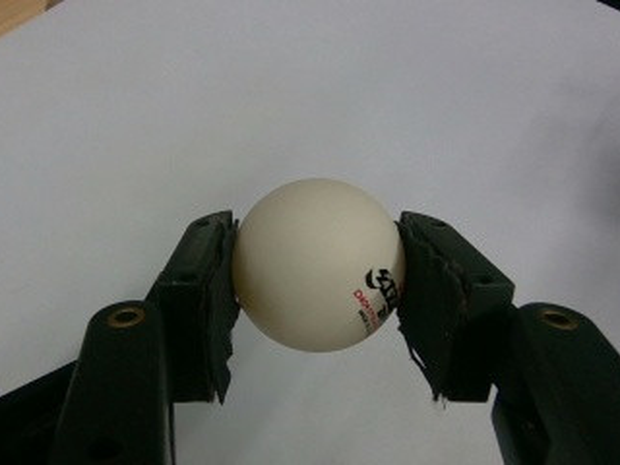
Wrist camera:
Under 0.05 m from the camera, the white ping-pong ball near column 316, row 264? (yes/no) no
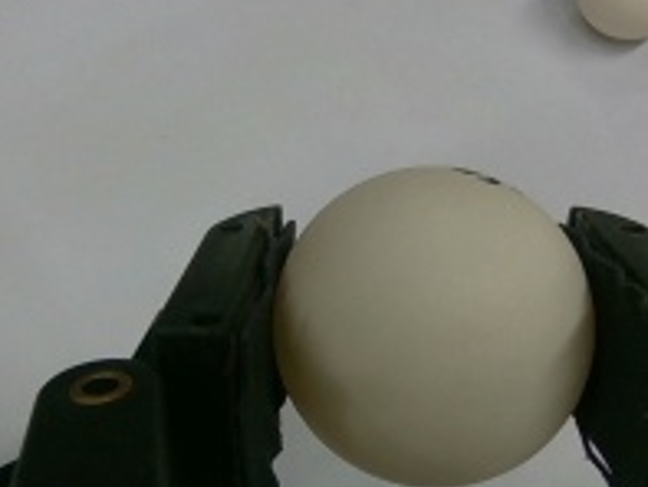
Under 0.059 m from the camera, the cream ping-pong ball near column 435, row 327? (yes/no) no
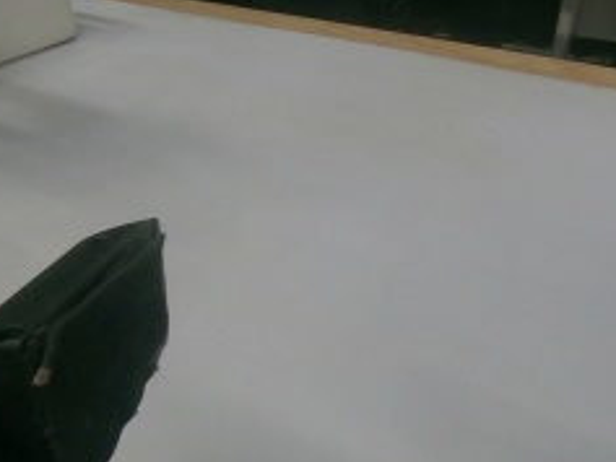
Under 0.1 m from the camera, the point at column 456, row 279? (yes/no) no
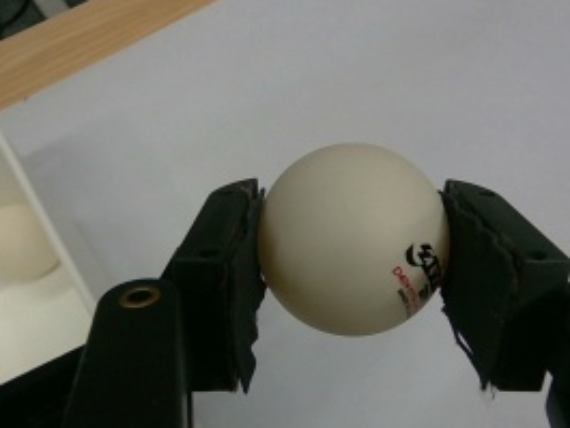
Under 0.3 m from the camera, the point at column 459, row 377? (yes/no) yes
